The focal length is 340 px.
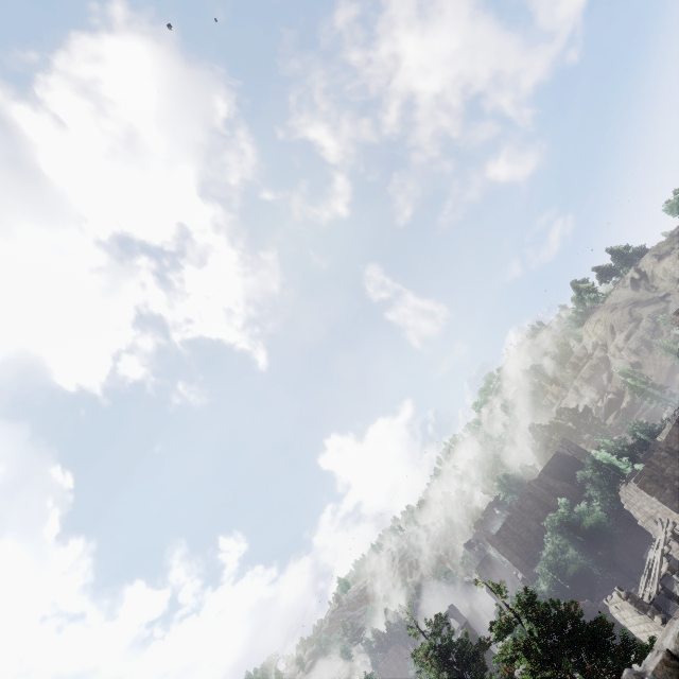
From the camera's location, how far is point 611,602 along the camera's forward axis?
20.8 m

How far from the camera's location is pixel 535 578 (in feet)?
141

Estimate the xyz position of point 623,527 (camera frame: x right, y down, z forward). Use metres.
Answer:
(35.89, 23.82, 42.94)

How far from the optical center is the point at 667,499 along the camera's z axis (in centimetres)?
2597

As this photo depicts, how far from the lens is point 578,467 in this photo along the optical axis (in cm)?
5550

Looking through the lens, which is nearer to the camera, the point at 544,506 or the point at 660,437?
the point at 660,437

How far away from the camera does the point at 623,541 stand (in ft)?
139

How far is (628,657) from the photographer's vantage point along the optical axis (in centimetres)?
1099

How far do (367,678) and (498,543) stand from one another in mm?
25204

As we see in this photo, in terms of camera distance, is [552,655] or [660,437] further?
[660,437]

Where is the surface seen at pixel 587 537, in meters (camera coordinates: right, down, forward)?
(27.02, 21.58, 37.03)

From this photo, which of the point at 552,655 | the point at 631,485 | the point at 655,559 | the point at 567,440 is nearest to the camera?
the point at 552,655

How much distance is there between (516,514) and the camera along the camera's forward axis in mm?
47188

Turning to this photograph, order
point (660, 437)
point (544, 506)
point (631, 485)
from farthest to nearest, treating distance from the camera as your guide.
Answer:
1. point (544, 506)
2. point (660, 437)
3. point (631, 485)

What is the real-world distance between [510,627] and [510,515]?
139 feet

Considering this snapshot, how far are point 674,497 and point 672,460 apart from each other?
327 centimetres

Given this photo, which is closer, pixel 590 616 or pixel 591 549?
pixel 590 616

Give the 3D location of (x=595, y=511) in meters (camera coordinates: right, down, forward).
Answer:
(27.83, 18.73, 36.88)

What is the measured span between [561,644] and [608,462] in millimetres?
37546

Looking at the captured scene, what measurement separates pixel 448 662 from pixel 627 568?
124 ft

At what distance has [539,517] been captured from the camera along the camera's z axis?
1827 inches

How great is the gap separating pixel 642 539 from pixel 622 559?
12.1ft

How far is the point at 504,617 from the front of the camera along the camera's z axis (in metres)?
11.6
